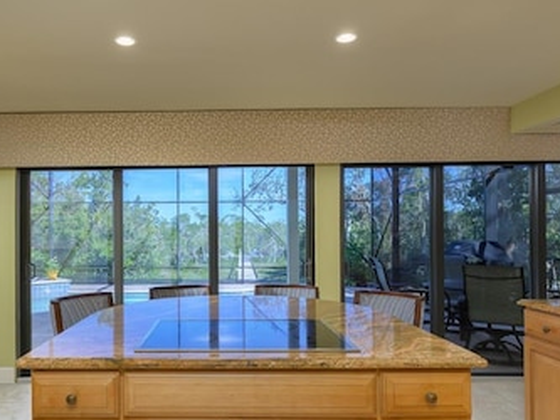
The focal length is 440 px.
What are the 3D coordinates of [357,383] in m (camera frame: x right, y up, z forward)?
(0.24, -0.56, 1.43)

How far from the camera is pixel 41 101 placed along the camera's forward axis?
3355 mm

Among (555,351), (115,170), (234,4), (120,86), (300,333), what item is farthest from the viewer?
(115,170)

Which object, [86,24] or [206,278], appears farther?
[206,278]

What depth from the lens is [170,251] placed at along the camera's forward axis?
4066 mm

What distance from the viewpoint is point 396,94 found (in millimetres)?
3730

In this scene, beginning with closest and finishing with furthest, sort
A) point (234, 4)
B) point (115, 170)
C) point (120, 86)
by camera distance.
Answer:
1. point (234, 4)
2. point (120, 86)
3. point (115, 170)

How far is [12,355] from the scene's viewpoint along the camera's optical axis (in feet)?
12.1

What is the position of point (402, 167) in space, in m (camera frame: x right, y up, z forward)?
(1.10, 0.39, 4.33)

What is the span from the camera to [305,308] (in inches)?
95.1

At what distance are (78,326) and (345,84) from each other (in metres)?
2.56

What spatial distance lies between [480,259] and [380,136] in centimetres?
153

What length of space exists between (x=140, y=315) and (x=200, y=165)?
6.50ft

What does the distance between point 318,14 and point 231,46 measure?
56cm

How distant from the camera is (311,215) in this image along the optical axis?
13.6 ft

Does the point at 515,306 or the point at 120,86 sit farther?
the point at 515,306

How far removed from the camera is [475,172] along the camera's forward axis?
4435mm

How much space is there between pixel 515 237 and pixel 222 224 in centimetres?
272

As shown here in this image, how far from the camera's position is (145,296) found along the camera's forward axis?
13.3 ft

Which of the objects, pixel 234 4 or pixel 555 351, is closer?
pixel 234 4

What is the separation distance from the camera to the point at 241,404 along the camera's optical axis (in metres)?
1.39

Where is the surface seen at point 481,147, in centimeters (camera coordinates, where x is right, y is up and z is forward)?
(172, 54, 419)

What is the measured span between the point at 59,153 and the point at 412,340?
10.8 feet
